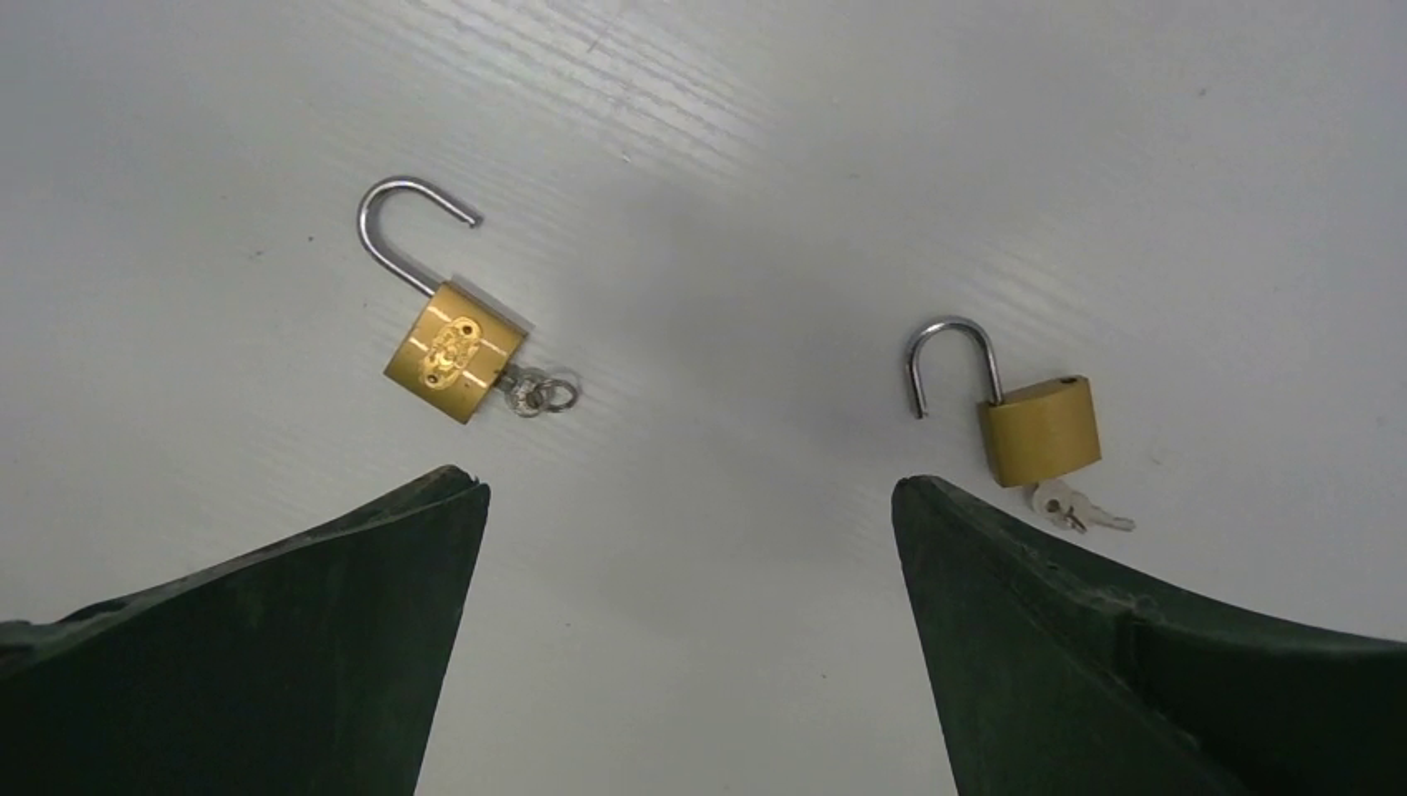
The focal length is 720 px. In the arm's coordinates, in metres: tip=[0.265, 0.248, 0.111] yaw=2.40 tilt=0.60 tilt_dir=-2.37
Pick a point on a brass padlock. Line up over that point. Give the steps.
Brass padlock: at (1037, 418)
Spot straight below the gripper: (678, 368)
Error right in the image ≈ 0.124 m
Error up in the image ≈ -0.015 m
Image right, in the arm's axes = (cos(yaw), sin(yaw)) = (cos(2.40), sin(2.40)) = (-0.737, 0.675)
Image up, in the arm's axes = (-sin(yaw), cos(yaw)) = (-0.675, -0.737)
Move = error right × image right + error up × image up = 0.124 × (-0.737, 0.675) + (-0.015) × (-0.675, -0.737) = (-0.081, 0.095) m
Target = tip + move = (0.265, 0.248) + (-0.081, 0.095) = (0.184, 0.343) m
Length of the move = √((-0.081)² + 0.095²) = 0.125 m
Lined up to begin with (within 0.02 m)? 0.125 ≥ 0.02, so no
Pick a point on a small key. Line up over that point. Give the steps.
Small key: at (1062, 504)
Spot straight below the gripper: (678, 368)
Error right in the image ≈ 0.144 m
Error up in the image ≈ -0.052 m
Image right, in the arm's axes = (cos(yaw), sin(yaw)) = (cos(2.40), sin(2.40)) = (-0.737, 0.675)
Image up, in the arm's axes = (-sin(yaw), cos(yaw)) = (-0.675, -0.737)
Move = error right × image right + error up × image up = 0.144 × (-0.737, 0.675) + (-0.052) × (-0.675, -0.737) = (-0.071, 0.136) m
Target = tip + move = (0.265, 0.248) + (-0.071, 0.136) = (0.194, 0.384) m
Length of the move = √((-0.071)² + 0.136²) = 0.153 m
Lined up to begin with (within 0.02 m)? 0.153 ≥ 0.02, so no
